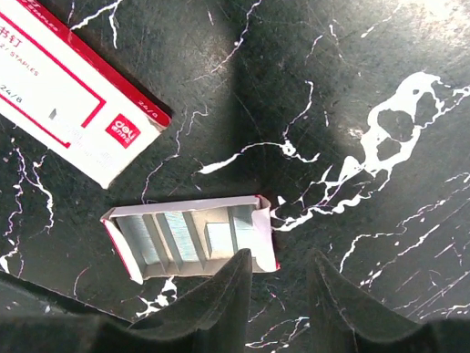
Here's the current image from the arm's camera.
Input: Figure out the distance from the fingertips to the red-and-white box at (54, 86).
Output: 4.0 in
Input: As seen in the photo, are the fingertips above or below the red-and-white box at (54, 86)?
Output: below
